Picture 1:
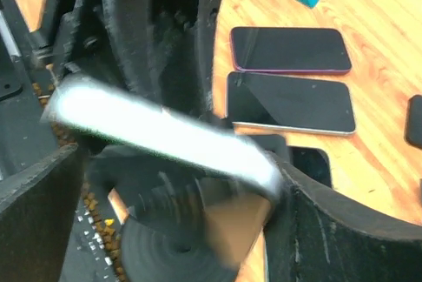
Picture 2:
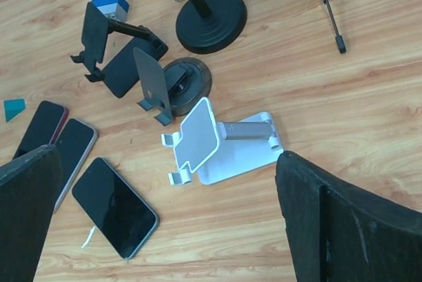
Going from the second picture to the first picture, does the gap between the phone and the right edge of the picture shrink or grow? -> shrink
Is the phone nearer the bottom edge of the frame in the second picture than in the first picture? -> yes
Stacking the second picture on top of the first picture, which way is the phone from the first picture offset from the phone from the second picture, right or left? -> right
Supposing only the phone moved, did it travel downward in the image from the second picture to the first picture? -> no
